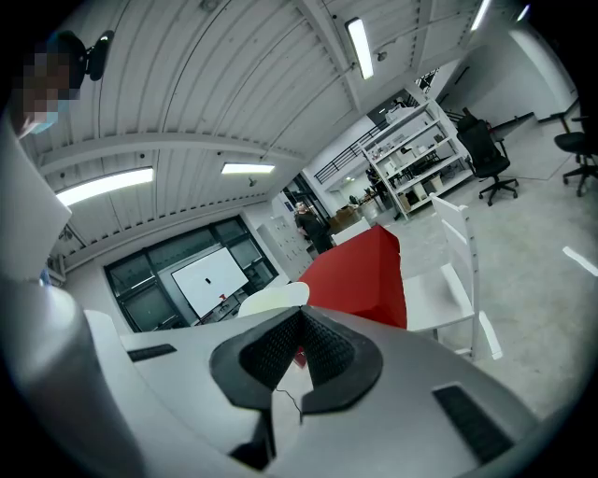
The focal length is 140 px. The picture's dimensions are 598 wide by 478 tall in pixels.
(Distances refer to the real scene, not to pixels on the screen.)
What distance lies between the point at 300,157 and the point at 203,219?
8.839 feet

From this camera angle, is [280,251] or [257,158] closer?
[257,158]

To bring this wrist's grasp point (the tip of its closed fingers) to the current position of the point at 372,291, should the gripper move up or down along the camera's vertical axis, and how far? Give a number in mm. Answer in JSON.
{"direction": "down", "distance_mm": 99}

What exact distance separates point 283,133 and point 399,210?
2824 millimetres

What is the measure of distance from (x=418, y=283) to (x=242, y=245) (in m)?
3.563

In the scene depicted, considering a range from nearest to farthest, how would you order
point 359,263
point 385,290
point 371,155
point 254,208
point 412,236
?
1. point 385,290
2. point 359,263
3. point 412,236
4. point 371,155
5. point 254,208

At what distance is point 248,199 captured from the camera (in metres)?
3.716

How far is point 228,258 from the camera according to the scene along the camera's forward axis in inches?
96.82

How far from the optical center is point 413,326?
43.9 cm

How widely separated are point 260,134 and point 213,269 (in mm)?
2359

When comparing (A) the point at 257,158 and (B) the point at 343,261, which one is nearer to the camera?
(B) the point at 343,261

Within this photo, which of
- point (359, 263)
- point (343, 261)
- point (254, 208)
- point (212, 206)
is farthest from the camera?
point (254, 208)

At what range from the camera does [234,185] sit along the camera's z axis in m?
2.839

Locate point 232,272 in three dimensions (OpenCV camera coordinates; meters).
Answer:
(-1.258, 0.603, 2.394)

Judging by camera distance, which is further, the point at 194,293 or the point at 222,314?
the point at 222,314

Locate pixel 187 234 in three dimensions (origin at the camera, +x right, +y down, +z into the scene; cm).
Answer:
(-255.8, -9.7, 267.8)

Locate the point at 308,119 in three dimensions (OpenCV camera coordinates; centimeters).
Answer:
(14.0, -223.8, 219.2)

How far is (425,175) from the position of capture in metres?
1.940

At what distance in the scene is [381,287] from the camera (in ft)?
1.260

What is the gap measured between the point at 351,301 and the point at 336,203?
18.992 feet

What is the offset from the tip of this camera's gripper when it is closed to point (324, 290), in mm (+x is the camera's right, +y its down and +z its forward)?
(101, 156, 440)

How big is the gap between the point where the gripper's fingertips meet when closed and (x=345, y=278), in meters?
0.479

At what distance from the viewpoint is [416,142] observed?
2.148 m

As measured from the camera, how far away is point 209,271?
2.102 m

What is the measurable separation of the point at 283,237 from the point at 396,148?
313.4cm

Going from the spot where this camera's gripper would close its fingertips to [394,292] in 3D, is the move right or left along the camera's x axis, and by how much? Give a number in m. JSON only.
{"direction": "right", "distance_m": 0.360}

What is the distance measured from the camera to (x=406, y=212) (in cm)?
228.3
